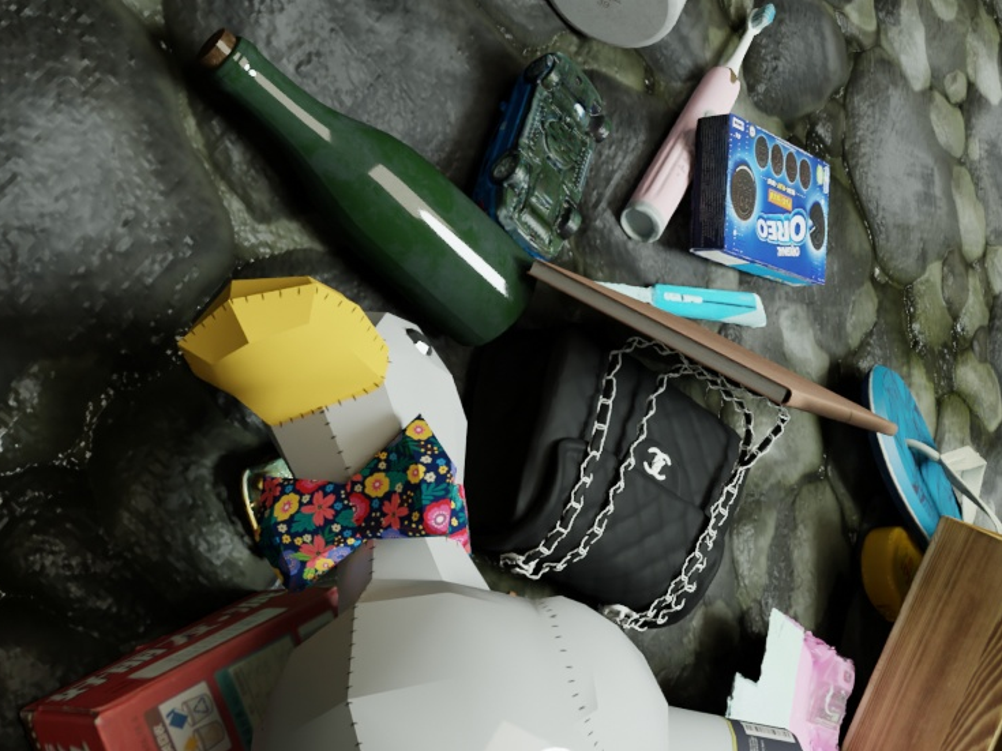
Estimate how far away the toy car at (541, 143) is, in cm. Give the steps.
Edge pixels: (572, 62), (516, 241)
Actual span ≈ 9.7 cm
Span in pixels = √((572 − 516)² + (241 − 62)²) = 188 px
Focal length ≈ 1250 px
Distance from the camera = focal length × actual span ÷ span in pixels = 1250 × 9.7 ÷ 188 = 64.5 cm
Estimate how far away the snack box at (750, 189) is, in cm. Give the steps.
Edge pixels: (756, 124), (756, 276)
Actual span ≈ 9.6 cm
Span in pixels = 276 − 124 = 152 px
Distance from the camera = focal length × actual span ÷ span in pixels = 1250 × 9.6 ÷ 152 = 78.9 cm
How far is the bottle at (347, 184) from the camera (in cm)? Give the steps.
Edge pixels: (209, 36), (515, 322)
Actual span ≈ 18.5 cm
Span in pixels = √((515 − 209)² + (322 − 36)²) = 419 px
Distance from the camera = focal length × actual span ÷ span in pixels = 1250 × 18.5 ÷ 419 = 55.2 cm
